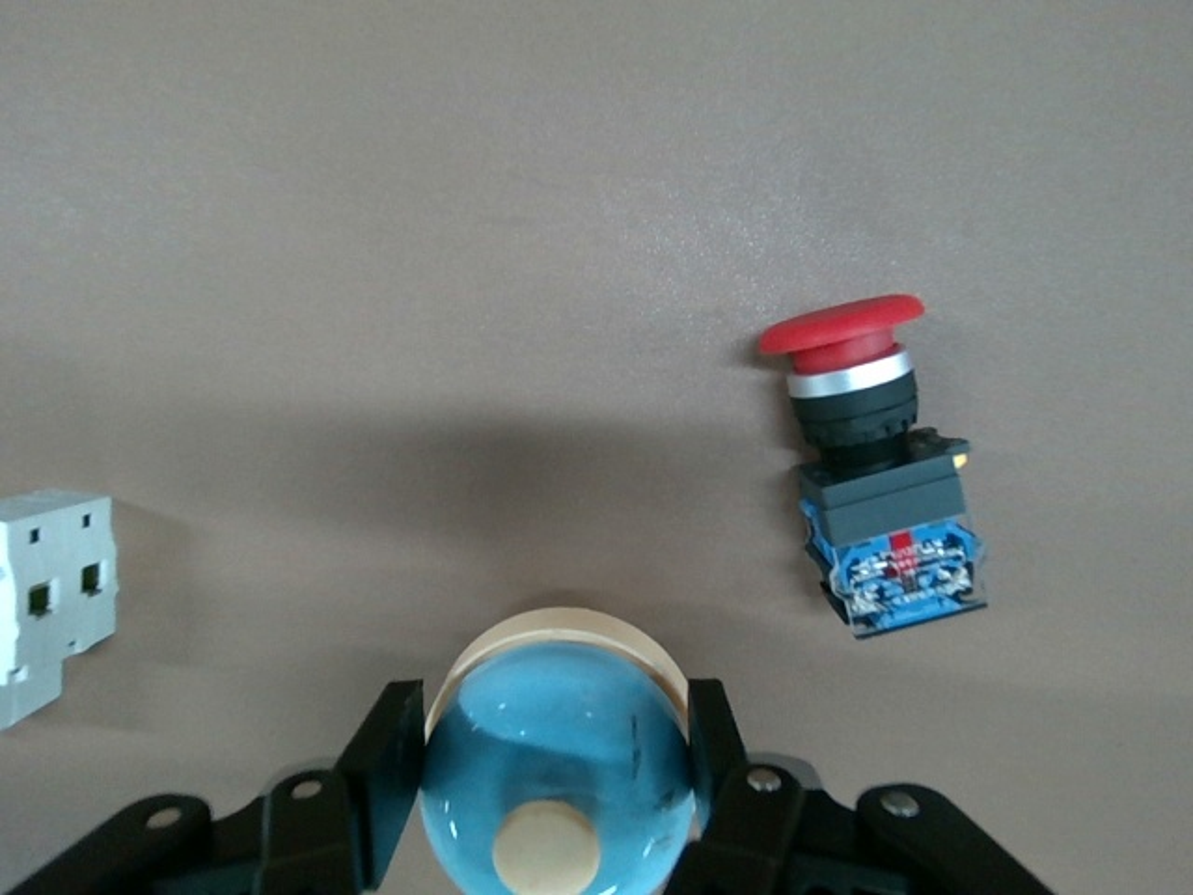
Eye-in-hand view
Query: Sanity check: how long is the red pushbutton really? No need to be exact.
Result: 0.03 m
